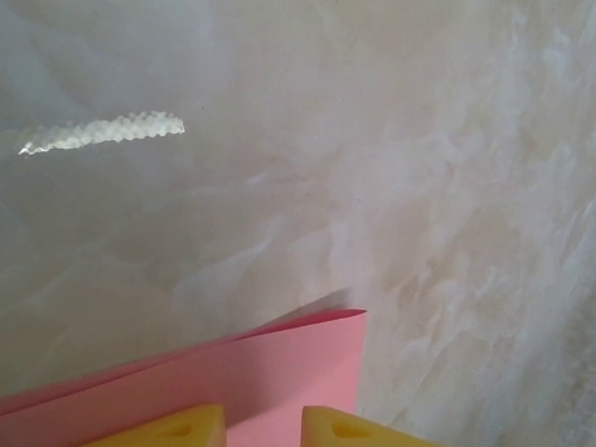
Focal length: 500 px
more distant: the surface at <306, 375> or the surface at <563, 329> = the surface at <563, 329>
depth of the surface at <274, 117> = 88 mm
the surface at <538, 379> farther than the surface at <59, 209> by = 156 mm
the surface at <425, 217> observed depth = 129 mm
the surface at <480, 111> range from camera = 139 mm
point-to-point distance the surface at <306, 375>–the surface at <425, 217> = 52 mm
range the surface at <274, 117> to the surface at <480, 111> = 75 mm
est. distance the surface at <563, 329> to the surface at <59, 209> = 232 mm
